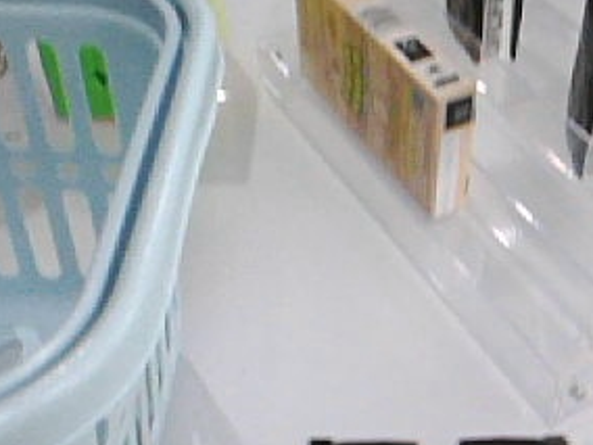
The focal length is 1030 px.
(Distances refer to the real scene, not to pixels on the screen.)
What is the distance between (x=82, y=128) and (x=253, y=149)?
0.592 feet

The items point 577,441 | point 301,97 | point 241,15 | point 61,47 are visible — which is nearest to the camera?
point 61,47

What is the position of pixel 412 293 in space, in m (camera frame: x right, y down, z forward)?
(0.058, 0.036, 0.517)

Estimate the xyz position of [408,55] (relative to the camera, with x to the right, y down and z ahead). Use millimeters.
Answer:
(56, -84, 517)

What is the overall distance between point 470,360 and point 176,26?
0.217 meters

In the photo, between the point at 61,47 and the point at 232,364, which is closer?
the point at 61,47

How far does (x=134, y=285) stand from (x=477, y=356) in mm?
251

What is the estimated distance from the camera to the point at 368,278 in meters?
0.525

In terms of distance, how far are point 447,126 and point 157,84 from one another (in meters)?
0.200

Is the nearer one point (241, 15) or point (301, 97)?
point (301, 97)

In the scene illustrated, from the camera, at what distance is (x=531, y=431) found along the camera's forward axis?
17.86 inches

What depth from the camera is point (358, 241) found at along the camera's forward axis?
54.6 centimetres

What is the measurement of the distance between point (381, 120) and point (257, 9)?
18.9cm

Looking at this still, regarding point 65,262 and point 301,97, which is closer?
point 65,262

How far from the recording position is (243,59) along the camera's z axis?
26.37 inches

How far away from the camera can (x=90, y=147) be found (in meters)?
0.440

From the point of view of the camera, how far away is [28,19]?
1.327ft

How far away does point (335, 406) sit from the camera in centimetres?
46.8

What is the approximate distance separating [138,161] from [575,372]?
25.4 cm

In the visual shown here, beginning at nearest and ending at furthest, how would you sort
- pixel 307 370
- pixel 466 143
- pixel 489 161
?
pixel 307 370, pixel 466 143, pixel 489 161

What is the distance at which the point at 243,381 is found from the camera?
0.482m

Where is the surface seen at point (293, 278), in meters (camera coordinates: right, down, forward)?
(-0.001, 0.029, 0.528)

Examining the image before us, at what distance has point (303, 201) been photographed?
0.569 metres
